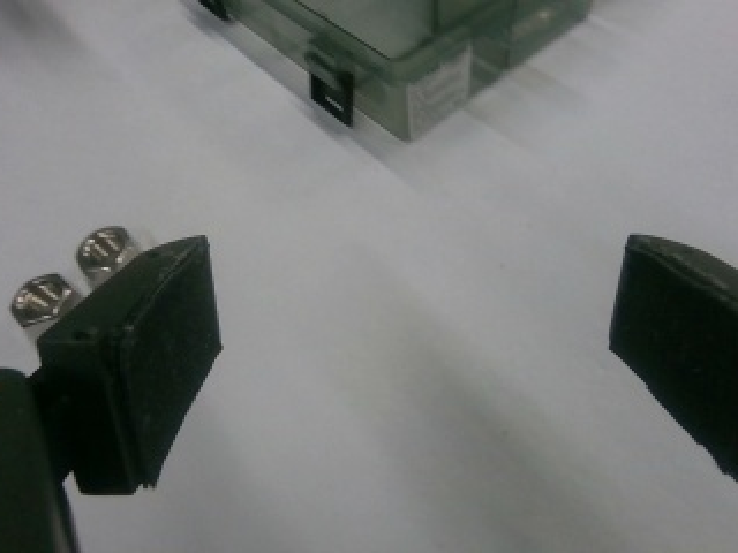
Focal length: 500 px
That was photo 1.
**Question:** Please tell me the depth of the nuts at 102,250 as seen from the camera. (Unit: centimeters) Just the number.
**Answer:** 19.0

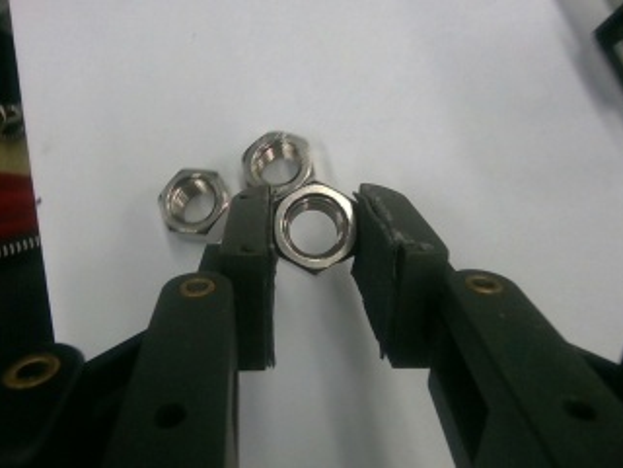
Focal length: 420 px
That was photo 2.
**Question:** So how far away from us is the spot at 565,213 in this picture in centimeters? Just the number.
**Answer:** 13.2

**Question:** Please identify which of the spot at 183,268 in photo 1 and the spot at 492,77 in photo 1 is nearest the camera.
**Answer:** spot at 183,268 in photo 1

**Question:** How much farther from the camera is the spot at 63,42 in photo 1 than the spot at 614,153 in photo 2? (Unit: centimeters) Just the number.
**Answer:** 15.6

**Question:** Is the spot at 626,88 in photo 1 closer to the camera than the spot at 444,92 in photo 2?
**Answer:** no

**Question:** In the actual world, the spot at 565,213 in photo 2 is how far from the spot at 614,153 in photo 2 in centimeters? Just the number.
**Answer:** 2.6

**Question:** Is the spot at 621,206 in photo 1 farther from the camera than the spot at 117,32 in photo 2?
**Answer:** yes

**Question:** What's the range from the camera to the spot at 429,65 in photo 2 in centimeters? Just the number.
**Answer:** 14.7

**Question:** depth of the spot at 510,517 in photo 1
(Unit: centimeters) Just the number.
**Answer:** 13.5

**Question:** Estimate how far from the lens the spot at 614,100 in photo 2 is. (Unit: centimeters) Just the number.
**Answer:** 14.1

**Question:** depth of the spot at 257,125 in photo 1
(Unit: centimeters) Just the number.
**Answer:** 23.4

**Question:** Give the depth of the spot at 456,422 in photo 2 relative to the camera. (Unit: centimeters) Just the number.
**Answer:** 6.9

